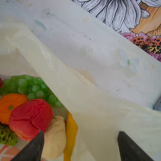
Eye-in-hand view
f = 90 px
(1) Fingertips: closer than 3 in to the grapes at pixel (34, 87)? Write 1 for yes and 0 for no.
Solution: 0
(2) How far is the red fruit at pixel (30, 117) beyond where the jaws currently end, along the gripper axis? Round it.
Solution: About 0.05 m.
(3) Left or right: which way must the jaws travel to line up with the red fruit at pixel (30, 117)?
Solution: The red fruit at pixel (30, 117)? left.
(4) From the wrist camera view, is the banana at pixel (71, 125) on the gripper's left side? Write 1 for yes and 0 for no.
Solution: 1
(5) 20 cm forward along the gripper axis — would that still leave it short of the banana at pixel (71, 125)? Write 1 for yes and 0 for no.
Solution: 0
